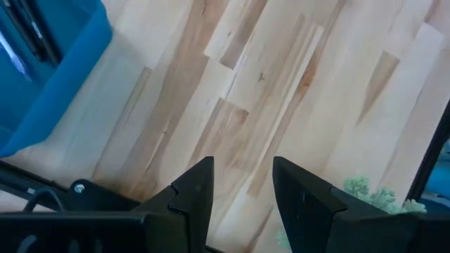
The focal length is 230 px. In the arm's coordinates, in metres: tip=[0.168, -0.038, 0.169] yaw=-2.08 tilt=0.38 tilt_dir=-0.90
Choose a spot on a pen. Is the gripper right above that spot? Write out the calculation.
Pen: at (25, 32)
Going straight down, the gripper lands at: (213, 143)
Error right in the image ≈ -0.214 m
Error up in the image ≈ 0.128 m
Image right, in the arm's axes = (cos(yaw), sin(yaw)) = (cos(-2.08), sin(-2.08)) = (-0.487, -0.873)
Image up, in the arm's axes = (-sin(yaw), cos(yaw)) = (0.873, -0.487)
Move = error right × image right + error up × image up = -0.214 × (-0.487, -0.873) + 0.128 × (0.873, -0.487) = (0.216, 0.124) m
Target = tip + move = (0.168, -0.038) + (0.216, 0.124) = (0.384, 0.086) m
Distance to move = √(0.216² + 0.124²) = 0.249 m
Lined up (within 0.02 m)? 0.249 ≥ 0.02, so no
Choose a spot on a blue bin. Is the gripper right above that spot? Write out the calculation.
Blue bin: at (25, 120)
Going straight down, the gripper lands at: (213, 143)
Error right in the image ≈ -0.174 m
Error up in the image ≈ 0.027 m
Image right, in the arm's axes = (cos(yaw), sin(yaw)) = (cos(-2.08), sin(-2.08)) = (-0.487, -0.873)
Image up, in the arm's axes = (-sin(yaw), cos(yaw)) = (0.873, -0.487)
Move = error right × image right + error up × image up = -0.174 × (-0.487, -0.873) + 0.027 × (0.873, -0.487) = (0.108, 0.139) m
Target = tip + move = (0.168, -0.038) + (0.108, 0.139) = (0.276, 0.101) m
Distance to move = √(0.108² + 0.139²) = 0.176 m
Lined up (within 0.02 m)? 0.176 ≥ 0.02, so no
